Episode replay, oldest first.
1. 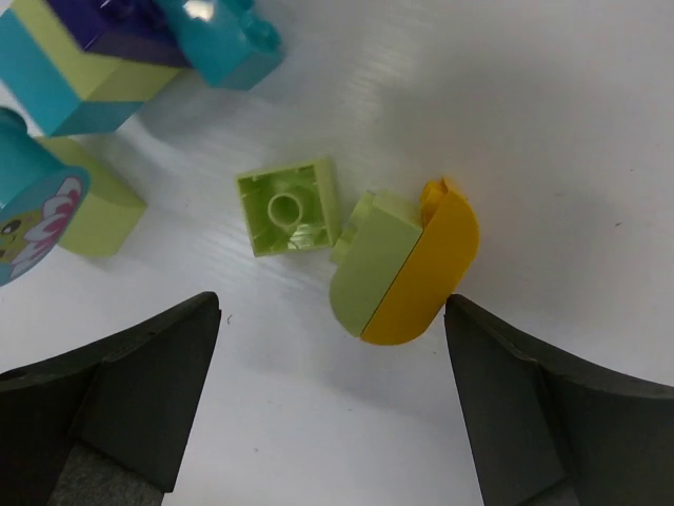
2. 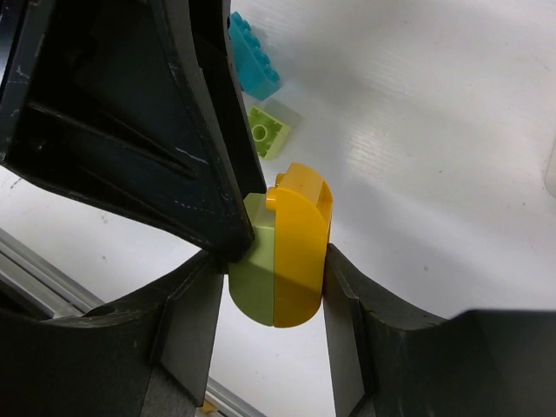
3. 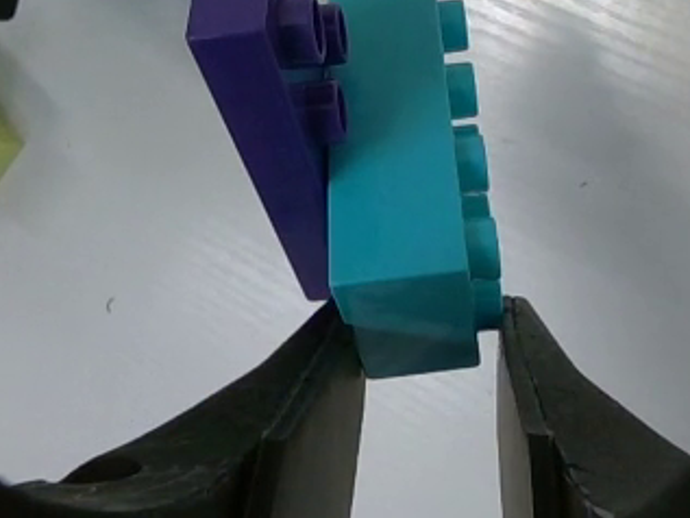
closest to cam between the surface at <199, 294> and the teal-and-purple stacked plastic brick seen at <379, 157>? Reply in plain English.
Between the surface at <199, 294> and the teal-and-purple stacked plastic brick seen at <379, 157>, the one more in the foreground is the teal-and-purple stacked plastic brick seen at <379, 157>.
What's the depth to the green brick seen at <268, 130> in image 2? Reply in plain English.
The green brick seen at <268, 130> in image 2 is at a depth of 0.263 m.
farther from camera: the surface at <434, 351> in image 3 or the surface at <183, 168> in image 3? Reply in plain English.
Comparing how far the surface at <434, 351> in image 3 and the surface at <183, 168> in image 3 are from the camera, the farther is the surface at <183, 168> in image 3.
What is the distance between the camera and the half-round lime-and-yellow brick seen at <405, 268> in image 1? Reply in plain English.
Measured from the camera, the half-round lime-and-yellow brick seen at <405, 268> in image 1 is 0.135 m away.
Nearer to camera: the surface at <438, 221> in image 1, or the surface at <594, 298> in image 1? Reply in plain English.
Between the surface at <438, 221> in image 1 and the surface at <594, 298> in image 1, the one closer to the camera is the surface at <438, 221> in image 1.
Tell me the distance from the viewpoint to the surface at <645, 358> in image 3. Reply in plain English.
Seen from the camera, the surface at <645, 358> in image 3 lies at a depth of 0.235 m.
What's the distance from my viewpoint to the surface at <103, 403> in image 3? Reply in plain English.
The range from the camera to the surface at <103, 403> in image 3 is 0.318 m.
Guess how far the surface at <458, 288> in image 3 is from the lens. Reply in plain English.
The surface at <458, 288> in image 3 has a depth from the camera of 0.118 m.
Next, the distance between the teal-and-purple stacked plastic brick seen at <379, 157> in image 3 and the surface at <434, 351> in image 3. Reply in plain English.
The distance from the teal-and-purple stacked plastic brick seen at <379, 157> in image 3 to the surface at <434, 351> in image 3 is 0.031 m.
